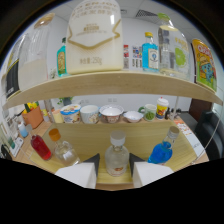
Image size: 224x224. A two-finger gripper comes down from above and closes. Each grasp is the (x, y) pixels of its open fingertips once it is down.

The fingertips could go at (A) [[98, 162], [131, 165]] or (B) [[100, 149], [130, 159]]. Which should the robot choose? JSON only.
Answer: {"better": "B", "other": "slips"}

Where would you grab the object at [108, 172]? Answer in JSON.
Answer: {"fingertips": [[102, 151], [131, 152]]}

